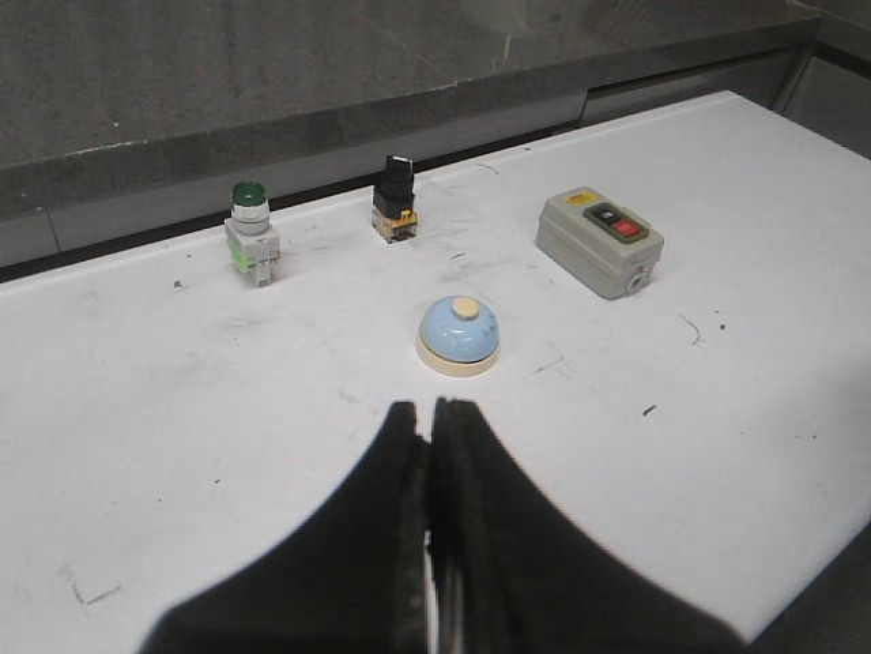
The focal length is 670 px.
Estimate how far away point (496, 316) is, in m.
0.54
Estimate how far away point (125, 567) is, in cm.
35.5
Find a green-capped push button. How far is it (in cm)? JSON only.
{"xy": [249, 194], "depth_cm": 48.7}
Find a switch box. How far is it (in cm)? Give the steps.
Location: (594, 237)
Edges: (546, 201), (650, 279)
Size in pixels = sqrt((650 - 546)**2 + (279 - 201)**2) = 130 px
True size ~ 11.2 cm
Depth = focal length * true size / size in pixels = 670 * 11.2 / 130 = 57.7 cm
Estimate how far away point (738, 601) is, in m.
0.38
